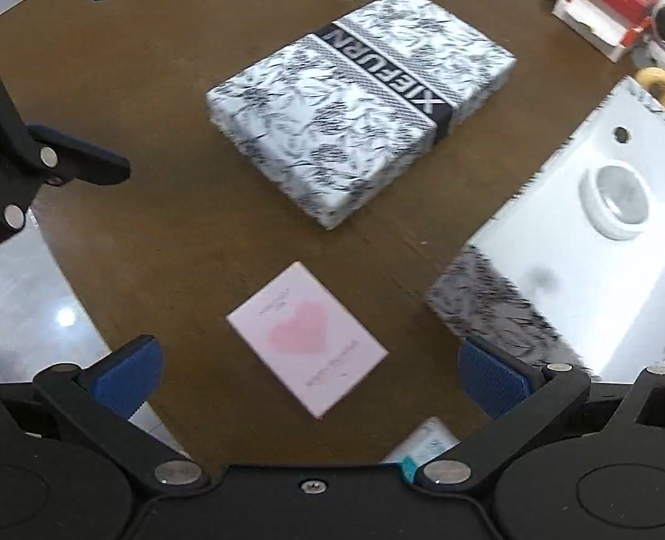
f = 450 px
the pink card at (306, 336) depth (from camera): 312 mm.
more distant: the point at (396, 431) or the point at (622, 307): The point at (622, 307).
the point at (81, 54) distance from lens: 431 mm.
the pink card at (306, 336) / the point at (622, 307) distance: 282 mm.
